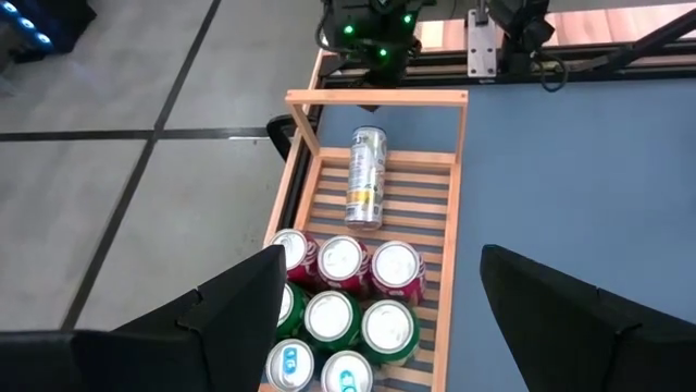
(1) If the gripper pulled the red cola can at (397,260) sideways toward itself, which way would the red cola can at (397,260) slide, left or right, from the camera's view?
Solution: Left
(2) If each object's y is its pixel distance from the top edge of the image, which is nearer zero, the red cola can at (397,260) or the green Sprite can at (389,321)?
Solution: The red cola can
